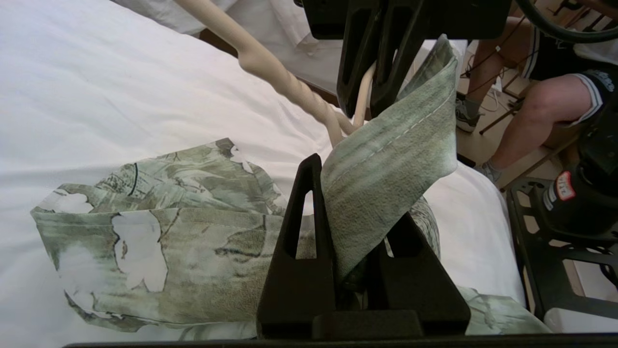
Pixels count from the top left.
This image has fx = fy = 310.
Pixel 595,86 lies at roughly 39 inches from the camera.
From the camera's viewpoint, the closer of pixel 292,131 and pixel 56,329 is pixel 56,329.
Going straight from pixel 244,94 to pixel 278,148 covers 4 inches.
